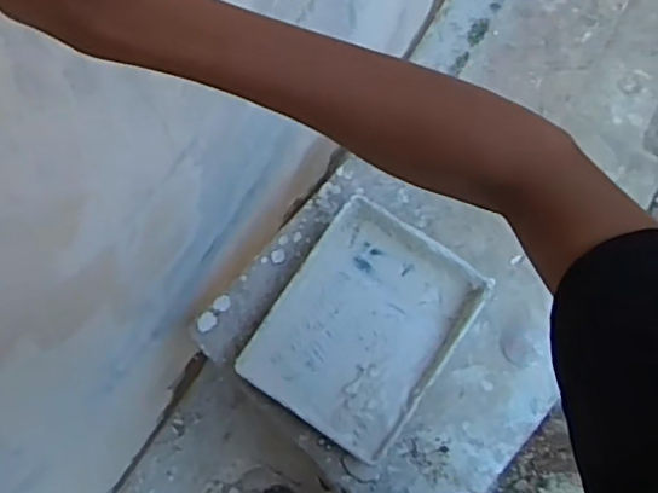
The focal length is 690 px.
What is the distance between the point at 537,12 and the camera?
198.3cm

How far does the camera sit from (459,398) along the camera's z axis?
1192mm

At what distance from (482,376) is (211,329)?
47.3 cm

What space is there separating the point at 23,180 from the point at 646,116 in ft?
5.802

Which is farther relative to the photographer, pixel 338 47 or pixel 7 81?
pixel 7 81

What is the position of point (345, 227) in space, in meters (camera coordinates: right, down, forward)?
(0.029, -0.034, 1.239)

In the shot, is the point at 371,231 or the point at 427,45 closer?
the point at 371,231

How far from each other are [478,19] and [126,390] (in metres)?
1.410

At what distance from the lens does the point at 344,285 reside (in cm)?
119.5

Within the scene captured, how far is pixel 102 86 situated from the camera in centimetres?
65.6

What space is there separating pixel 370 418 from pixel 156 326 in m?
0.387

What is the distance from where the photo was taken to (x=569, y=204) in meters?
0.379

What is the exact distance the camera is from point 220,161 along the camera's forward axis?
104.0cm

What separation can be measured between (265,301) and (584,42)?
1330mm

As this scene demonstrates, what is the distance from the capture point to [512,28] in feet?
6.442

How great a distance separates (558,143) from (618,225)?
73 mm

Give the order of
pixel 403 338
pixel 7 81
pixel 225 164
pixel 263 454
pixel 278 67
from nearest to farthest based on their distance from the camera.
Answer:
pixel 278 67 < pixel 7 81 < pixel 225 164 < pixel 403 338 < pixel 263 454

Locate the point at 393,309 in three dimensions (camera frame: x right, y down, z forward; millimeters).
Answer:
(112, 110, 1195)

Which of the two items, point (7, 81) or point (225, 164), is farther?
point (225, 164)

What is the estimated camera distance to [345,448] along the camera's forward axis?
1.131m

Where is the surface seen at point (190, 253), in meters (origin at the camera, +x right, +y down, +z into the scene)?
(-0.224, 0.011, 1.122)

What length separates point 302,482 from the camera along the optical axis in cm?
164.8

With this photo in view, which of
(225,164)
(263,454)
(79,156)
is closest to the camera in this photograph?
(79,156)
